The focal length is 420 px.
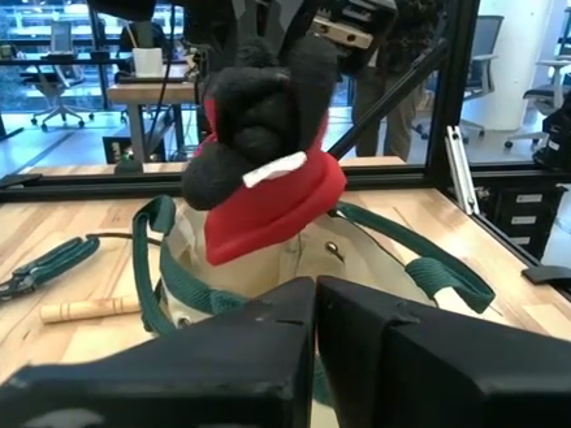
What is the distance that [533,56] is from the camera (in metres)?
3.591

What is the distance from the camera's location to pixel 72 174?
0.743 meters

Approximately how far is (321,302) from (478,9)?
681 millimetres

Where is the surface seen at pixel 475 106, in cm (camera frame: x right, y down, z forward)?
(171.2, -97.2, 384.0)

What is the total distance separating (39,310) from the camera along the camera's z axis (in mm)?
415

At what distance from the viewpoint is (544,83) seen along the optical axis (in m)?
3.672

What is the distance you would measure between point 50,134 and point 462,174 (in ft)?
13.802

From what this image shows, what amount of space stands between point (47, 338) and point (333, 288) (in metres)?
0.380

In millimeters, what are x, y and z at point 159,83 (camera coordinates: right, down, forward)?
(-572, -588, 1907)

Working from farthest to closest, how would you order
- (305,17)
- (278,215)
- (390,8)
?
(390,8) → (305,17) → (278,215)

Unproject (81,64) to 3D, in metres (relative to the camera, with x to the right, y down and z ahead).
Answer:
(-1.757, -1.286, 3.597)

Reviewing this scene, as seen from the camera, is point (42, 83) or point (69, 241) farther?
point (42, 83)

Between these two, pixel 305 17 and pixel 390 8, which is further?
pixel 390 8

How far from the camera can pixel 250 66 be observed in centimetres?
19.9

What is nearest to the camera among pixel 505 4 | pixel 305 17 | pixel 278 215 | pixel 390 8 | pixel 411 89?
pixel 278 215

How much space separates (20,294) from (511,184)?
75.2 cm

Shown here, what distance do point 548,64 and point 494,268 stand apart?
3.876 meters

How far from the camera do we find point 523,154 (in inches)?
139.81

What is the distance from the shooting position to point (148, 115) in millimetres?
2341

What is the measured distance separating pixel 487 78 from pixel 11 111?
14.085ft

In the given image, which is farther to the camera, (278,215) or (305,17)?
(305,17)

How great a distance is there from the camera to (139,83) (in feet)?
6.304

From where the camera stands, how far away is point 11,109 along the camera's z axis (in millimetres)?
3802
